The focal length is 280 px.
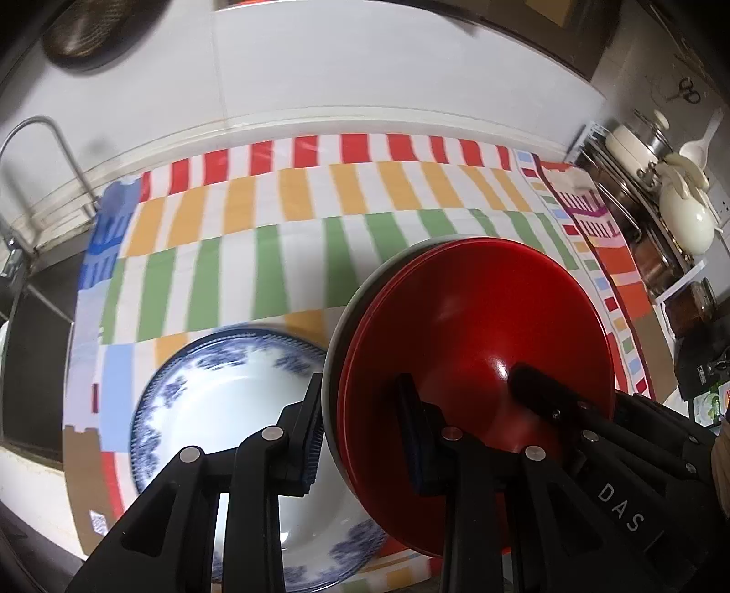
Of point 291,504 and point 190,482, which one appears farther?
point 291,504

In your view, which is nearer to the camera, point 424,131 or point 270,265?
point 270,265

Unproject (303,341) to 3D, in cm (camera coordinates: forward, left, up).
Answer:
(20.0, 4.3, -2.3)

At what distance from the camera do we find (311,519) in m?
0.149

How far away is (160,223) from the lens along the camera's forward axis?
26.5cm

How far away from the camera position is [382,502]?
0.076 m

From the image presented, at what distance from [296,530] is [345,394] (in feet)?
0.481

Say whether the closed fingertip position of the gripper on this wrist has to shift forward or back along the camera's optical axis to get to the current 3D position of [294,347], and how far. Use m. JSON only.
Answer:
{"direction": "forward", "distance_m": 0.067}

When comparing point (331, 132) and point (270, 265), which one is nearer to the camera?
point (270, 265)

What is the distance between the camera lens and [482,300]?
0.123 meters

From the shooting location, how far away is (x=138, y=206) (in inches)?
10.69

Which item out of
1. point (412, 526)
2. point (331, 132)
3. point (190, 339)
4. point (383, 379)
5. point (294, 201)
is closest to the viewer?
point (412, 526)

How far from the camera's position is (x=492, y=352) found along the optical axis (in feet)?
0.442

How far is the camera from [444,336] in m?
0.131

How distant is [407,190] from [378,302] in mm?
281

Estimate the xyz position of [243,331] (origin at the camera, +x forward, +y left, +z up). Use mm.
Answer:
(198, 89, -17)

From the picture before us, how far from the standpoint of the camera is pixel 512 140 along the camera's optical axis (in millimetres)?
399

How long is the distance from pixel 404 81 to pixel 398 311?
38.5cm

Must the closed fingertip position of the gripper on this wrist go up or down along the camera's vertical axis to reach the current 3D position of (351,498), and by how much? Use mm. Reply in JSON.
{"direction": "down", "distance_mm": 93}

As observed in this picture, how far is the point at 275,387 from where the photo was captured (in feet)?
0.633

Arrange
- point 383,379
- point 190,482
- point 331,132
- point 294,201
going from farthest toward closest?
point 331,132
point 294,201
point 383,379
point 190,482

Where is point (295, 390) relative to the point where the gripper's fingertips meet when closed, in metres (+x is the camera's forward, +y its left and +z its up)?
(0.063, 0.047, -0.024)

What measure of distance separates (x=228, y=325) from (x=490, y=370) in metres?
0.202

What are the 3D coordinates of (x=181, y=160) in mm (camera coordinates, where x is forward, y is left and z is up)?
(295, 255, 211)

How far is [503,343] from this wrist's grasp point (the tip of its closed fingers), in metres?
0.075

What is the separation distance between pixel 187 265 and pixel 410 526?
0.284 metres

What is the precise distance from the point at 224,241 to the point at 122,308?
133 millimetres
